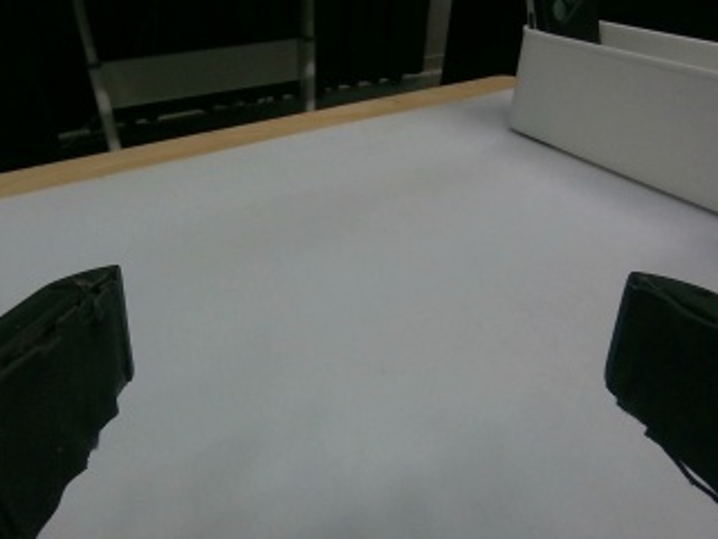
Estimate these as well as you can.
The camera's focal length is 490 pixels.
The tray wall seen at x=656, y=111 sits 15 inches from the camera.
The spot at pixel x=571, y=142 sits 18 inches from the camera.
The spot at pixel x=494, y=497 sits 8 inches from the camera.
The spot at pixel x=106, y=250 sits 12 inches from the camera.
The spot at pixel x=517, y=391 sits 9 inches from the camera.
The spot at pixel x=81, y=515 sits 7 inches from the camera.
